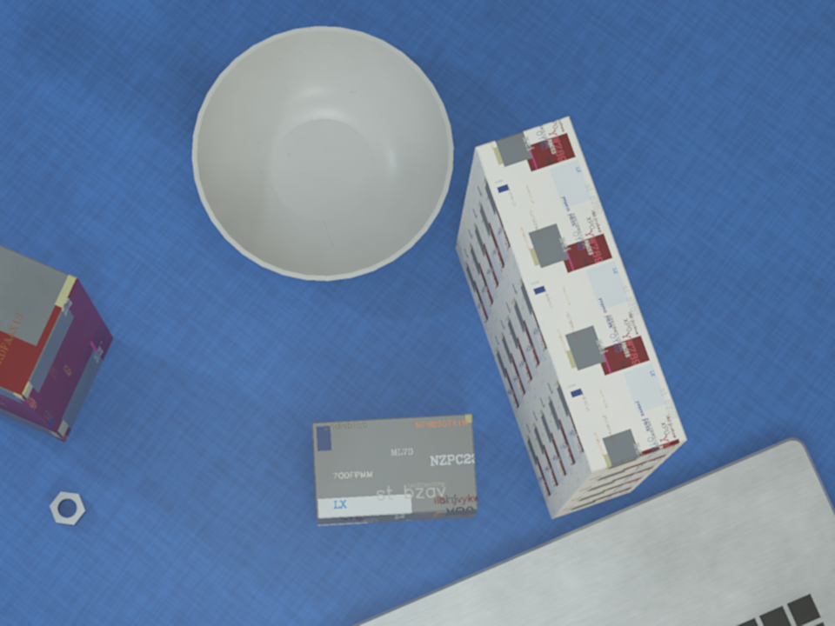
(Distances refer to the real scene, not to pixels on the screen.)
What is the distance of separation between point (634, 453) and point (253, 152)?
0.406 m

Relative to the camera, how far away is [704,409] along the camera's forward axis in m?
1.569

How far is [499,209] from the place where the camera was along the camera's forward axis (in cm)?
130.9

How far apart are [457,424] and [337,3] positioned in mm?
297

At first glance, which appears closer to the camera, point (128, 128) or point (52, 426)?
point (52, 426)

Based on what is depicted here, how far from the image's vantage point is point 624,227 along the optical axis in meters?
1.588

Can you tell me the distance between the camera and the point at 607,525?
60.73 inches

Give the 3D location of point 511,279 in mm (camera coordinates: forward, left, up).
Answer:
(1350, -51, 18)

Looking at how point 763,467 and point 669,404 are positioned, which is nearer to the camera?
point 669,404

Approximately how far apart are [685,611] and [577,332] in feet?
0.999

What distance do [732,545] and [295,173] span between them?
364mm

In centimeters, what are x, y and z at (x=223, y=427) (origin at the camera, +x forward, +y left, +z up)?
(155.9, 12.2, -7.2)

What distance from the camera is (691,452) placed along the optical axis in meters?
1.564

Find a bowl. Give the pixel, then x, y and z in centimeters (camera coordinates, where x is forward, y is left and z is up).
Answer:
(323,153), at (158.7, 6.1, 10.2)

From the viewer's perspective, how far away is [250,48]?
1.549 m

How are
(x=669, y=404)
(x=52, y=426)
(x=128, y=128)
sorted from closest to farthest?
(x=669, y=404) < (x=52, y=426) < (x=128, y=128)

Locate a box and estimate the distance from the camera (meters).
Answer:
(394,469), 1.503 meters

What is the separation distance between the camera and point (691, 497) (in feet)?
5.075

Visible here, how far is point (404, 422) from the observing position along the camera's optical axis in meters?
1.508
